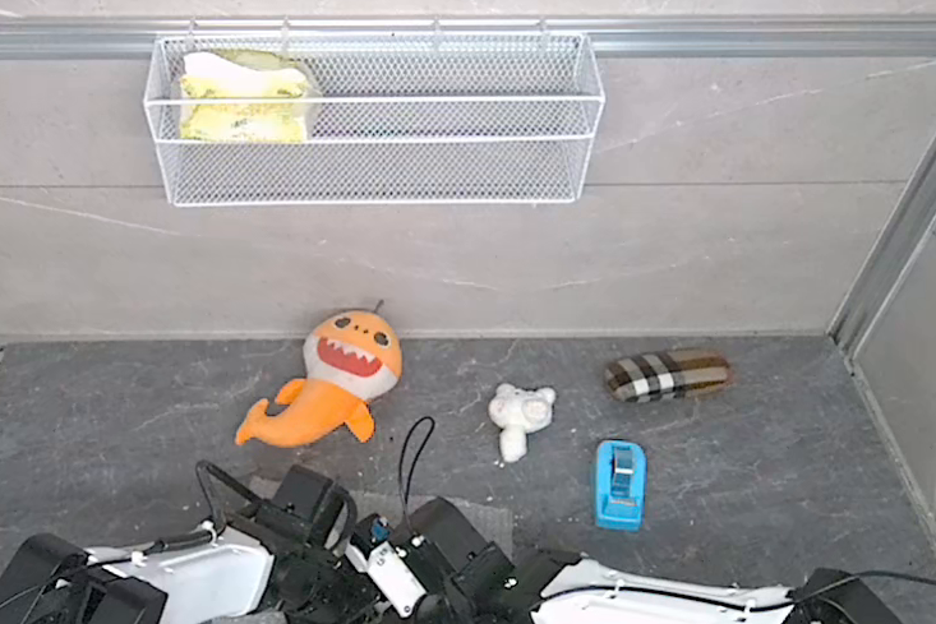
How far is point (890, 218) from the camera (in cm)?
112.0
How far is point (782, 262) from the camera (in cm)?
116.8
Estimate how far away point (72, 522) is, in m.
1.07
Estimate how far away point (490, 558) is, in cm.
73.9
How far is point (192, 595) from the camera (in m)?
0.60
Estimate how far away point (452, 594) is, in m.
0.72
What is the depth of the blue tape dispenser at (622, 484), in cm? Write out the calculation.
Edge pixels: (622, 437), (622, 532)
True size ≈ 10.9 cm
Size in the image = 532 - 437 = 95 px
Focal length ≈ 930 px
Distance from the camera = focal length × true size / size in the image = 930 × 10.9 / 95 = 106.7 cm
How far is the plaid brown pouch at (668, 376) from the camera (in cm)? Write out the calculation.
Edge pixels: (605, 376), (732, 376)
True size ≈ 16.1 cm
Size in the image = 732 - 605 = 127 px
Distance from the camera = focal length × true size / size in the image = 930 × 16.1 / 127 = 117.9 cm
